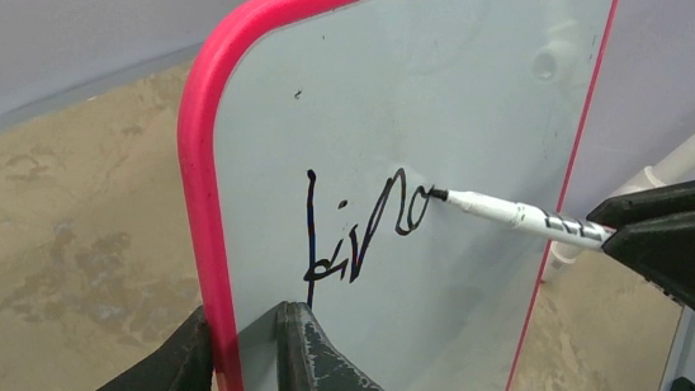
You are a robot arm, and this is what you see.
Measured along the approach axis, the fingertips are short of the white whiteboard marker near (x=530, y=218) by 6.1 centimeters.
Relative to the end effector, the white whiteboard marker near (x=530, y=218) falls on the right.
